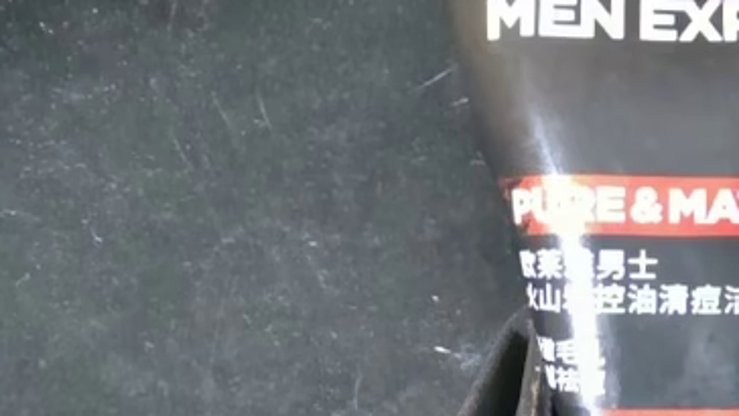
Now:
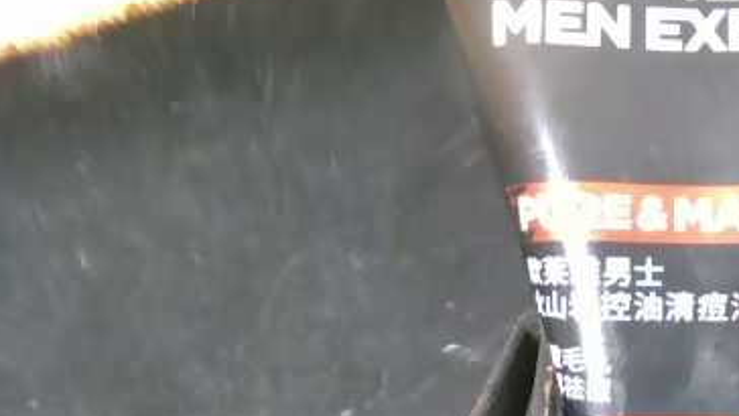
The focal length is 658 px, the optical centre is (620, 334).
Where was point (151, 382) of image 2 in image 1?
[59, 385]
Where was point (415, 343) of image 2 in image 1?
[390, 340]
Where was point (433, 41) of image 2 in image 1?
out of view
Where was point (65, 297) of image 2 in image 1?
out of view
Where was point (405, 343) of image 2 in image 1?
[375, 343]
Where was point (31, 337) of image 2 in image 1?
out of view
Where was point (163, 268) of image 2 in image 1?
[58, 245]
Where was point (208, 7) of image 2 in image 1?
out of view
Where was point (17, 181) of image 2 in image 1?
out of view
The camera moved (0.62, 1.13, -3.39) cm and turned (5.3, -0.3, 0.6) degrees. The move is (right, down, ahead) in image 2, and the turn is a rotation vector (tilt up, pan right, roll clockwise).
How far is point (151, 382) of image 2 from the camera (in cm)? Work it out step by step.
In image 1: (59, 385)
Lens distortion: too large to triangulate
Depth ≈ 16.3 cm
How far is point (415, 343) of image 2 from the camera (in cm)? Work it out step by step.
In image 1: (390, 340)
Lens distortion: small
With the camera's turn undone = (390, 340) rotated by (-5.3, 0.3, -0.6) degrees = (393, 403)
Disparity in y = 403 − 343 = 60 px
Pixels from centre = 403 − 334 = 69 px
Depth = (focal length × move down − pixels from centre × move ahead) ÷ disparity = (658 × 1.13 − 69 × (-3.39)) ÷ 60 = (743.54 − (-233.91)) ÷ 60 = 977.45 ÷ 60 = 16.3 cm
